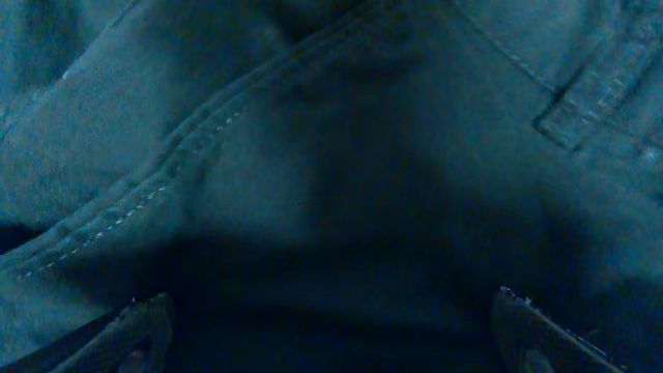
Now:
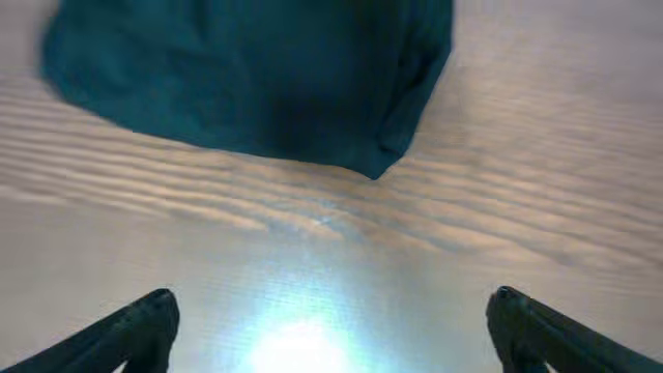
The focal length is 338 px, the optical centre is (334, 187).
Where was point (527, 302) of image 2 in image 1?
on the gripper
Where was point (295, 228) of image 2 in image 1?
out of view
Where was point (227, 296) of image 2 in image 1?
out of view
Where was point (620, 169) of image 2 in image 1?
out of view
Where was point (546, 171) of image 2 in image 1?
out of view
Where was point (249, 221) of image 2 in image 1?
out of view
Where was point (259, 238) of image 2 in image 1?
out of view
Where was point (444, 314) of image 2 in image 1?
out of view
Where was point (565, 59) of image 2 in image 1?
out of view
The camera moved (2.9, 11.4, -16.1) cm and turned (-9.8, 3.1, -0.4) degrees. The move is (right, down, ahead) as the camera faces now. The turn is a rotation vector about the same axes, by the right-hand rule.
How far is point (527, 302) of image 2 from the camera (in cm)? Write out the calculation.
Same point in image 1: it moves with the camera, so can't triangulate
Depth by eye ≈ 8.1 cm
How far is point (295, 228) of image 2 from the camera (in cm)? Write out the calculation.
Same point in image 1: out of view, so can't triangulate
Depth by eye ≈ 26.4 cm
